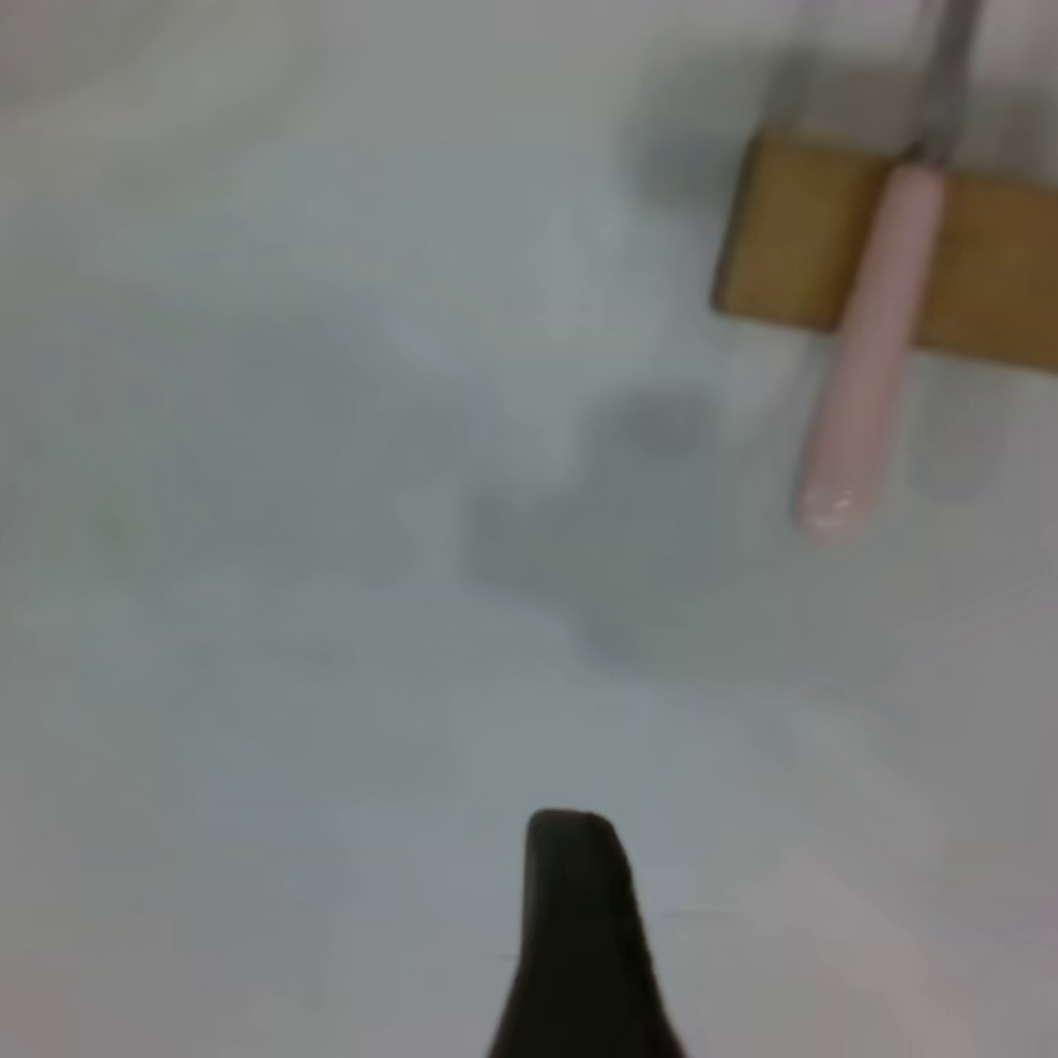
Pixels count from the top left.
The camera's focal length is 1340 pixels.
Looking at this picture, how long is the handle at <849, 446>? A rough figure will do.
About 7 cm.
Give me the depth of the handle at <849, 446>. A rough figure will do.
About 23 cm.
